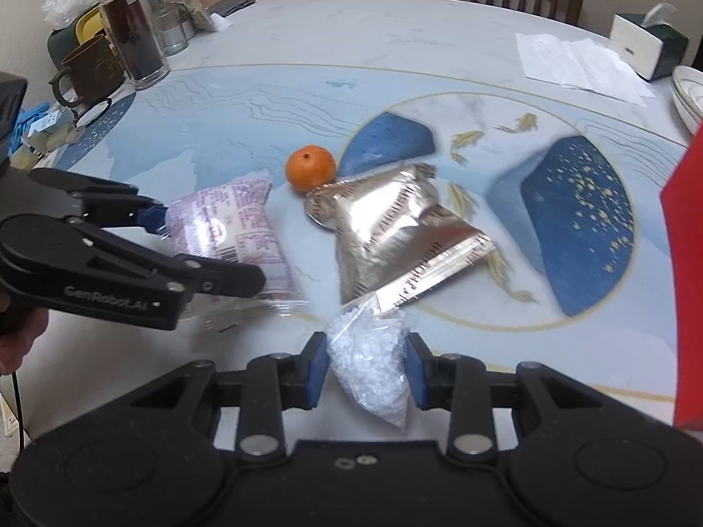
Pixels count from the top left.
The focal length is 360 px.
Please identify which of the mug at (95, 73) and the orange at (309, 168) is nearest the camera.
orange
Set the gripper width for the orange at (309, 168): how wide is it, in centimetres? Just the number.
3.7
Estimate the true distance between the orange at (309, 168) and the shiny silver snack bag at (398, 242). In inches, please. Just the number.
3.7
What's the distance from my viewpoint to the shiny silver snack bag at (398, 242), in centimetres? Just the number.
20.6
